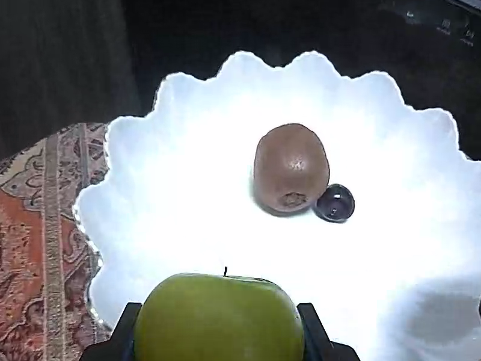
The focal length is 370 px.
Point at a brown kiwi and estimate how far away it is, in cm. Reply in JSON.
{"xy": [291, 168], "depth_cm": 23.3}
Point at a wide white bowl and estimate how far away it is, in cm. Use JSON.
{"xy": [395, 282], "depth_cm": 23.8}
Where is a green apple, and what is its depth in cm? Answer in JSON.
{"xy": [217, 350], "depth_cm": 8.2}
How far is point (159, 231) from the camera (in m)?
0.24
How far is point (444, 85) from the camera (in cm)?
33.1
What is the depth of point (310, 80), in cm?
28.9
